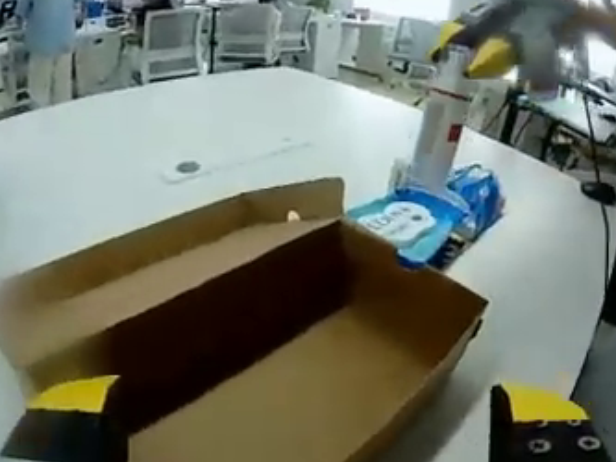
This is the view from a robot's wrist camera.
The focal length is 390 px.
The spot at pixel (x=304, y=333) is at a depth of 34.6 cm.
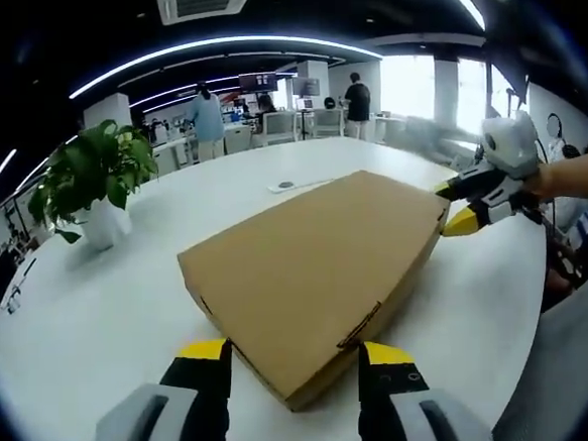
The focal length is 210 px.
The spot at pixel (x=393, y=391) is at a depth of 5.3 cm.
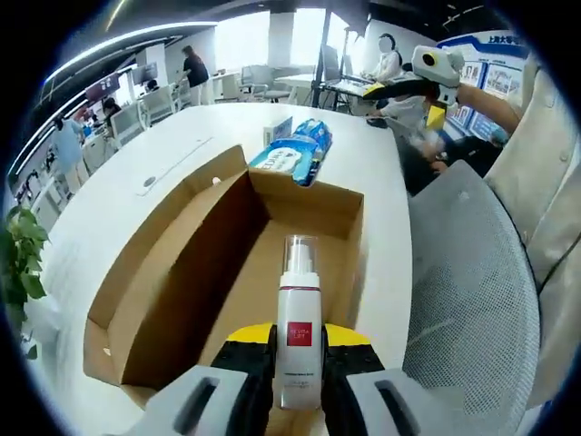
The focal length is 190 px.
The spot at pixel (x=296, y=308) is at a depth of 10.7 cm.
